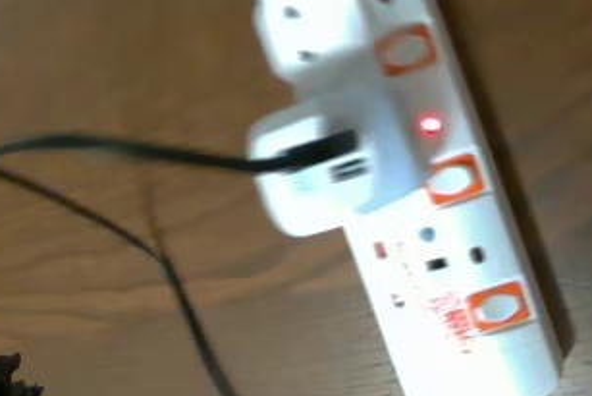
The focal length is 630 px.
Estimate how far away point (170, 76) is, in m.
0.34
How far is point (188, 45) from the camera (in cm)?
32.8
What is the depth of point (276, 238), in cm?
32.5
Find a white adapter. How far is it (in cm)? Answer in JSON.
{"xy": [348, 18], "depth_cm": 25.0}
